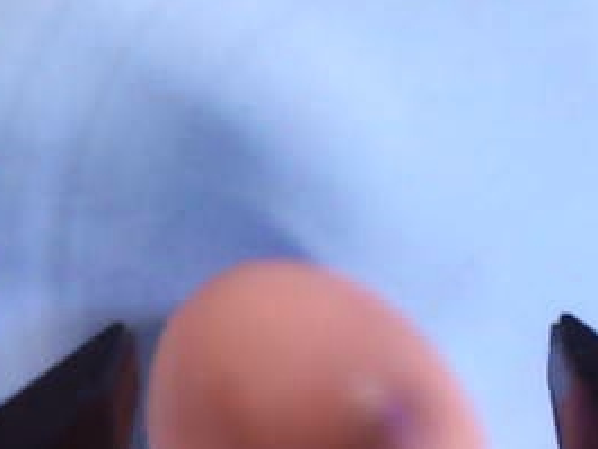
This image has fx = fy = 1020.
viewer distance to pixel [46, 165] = 18.7 centimetres
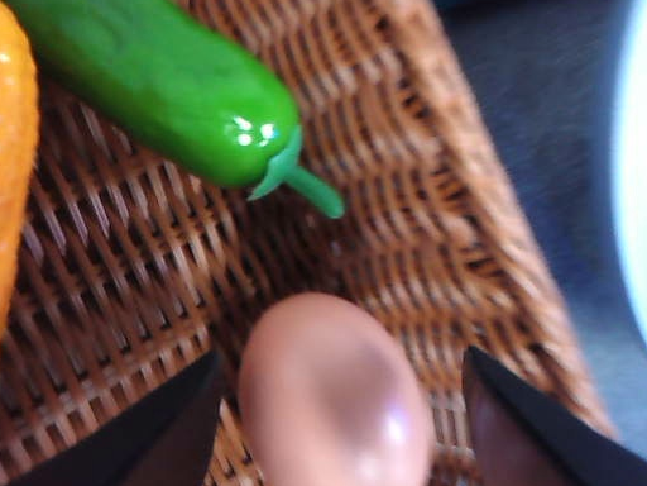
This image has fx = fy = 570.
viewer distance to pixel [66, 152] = 14.7 centimetres
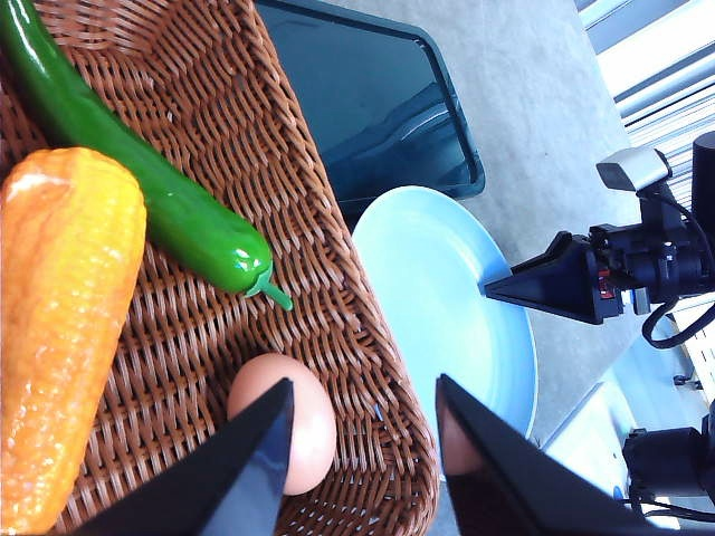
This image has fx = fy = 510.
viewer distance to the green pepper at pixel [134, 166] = 21.0 centimetres
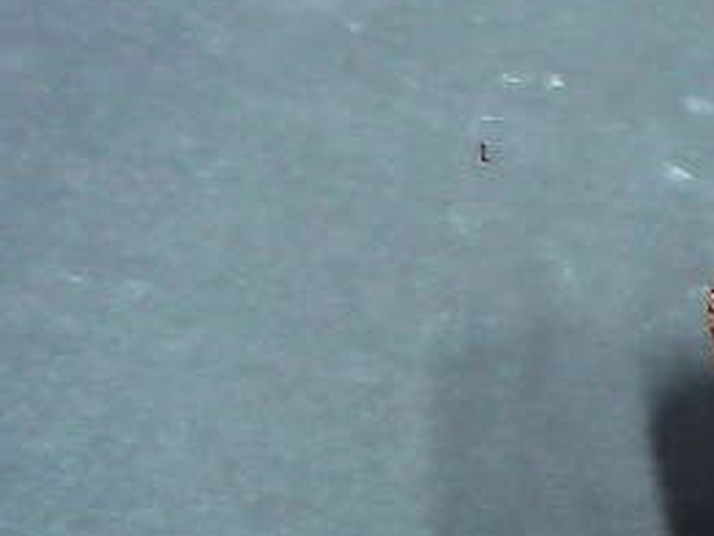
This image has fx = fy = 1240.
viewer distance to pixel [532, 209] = 44.7 centimetres
